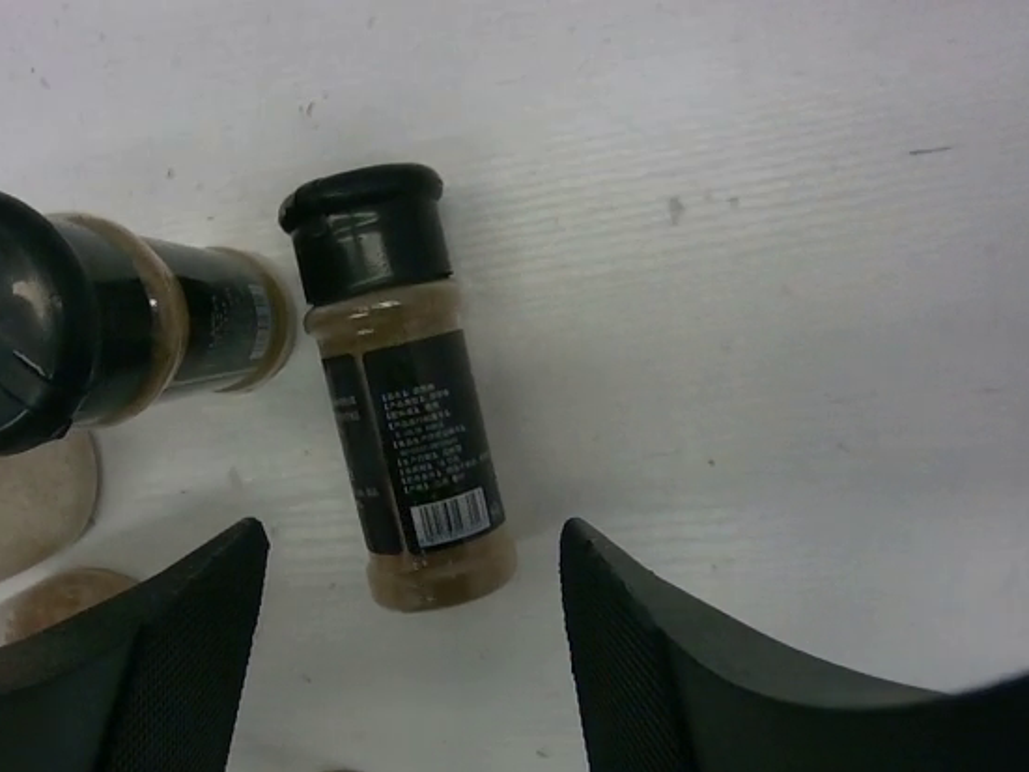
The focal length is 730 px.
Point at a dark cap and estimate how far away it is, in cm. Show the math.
Location: (363, 225)
Opposite edges: (296, 247), (437, 216)
Apparent size = √((437 − 296)² + (247 − 216)²) = 144 px
Real size ≈ 3.3 cm
Depth = focal length × real size / apparent size = 730 × 3.3 / 144 = 16.7 cm
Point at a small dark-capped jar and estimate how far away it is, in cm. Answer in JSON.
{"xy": [10, 326], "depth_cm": 10.2}
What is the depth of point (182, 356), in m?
0.139
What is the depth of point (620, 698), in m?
0.107
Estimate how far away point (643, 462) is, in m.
0.200
